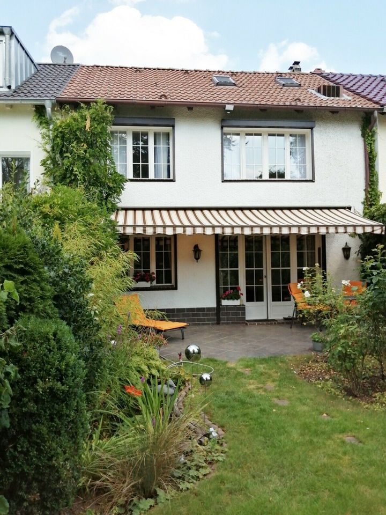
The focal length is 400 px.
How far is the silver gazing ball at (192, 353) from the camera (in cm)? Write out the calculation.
Endpoints: (192, 344), (192, 361)
True span ≈ 31.0 cm
Span in the image = 361 - 344 = 17 px
Distance = focal length · true span / span in the image = 400 · 31.0 / 17 = 729.4 cm
